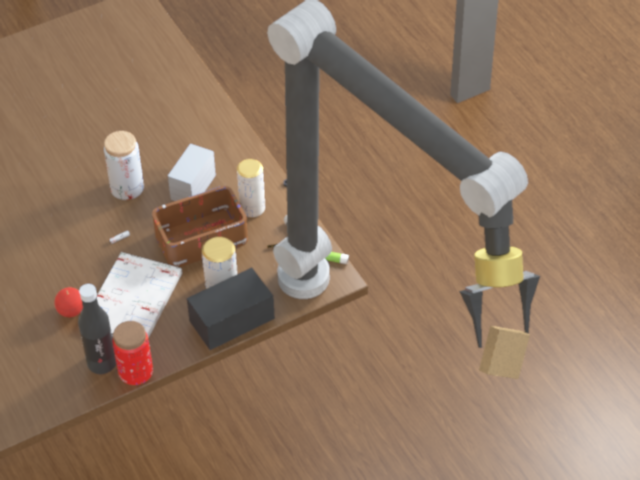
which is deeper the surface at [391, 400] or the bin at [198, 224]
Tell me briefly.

the surface at [391, 400]

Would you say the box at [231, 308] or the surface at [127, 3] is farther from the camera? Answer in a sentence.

The surface at [127, 3], it's more distant.

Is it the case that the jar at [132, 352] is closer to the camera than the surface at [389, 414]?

Yes.

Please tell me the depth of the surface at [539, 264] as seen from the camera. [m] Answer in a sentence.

I'd estimate 4.35 m.

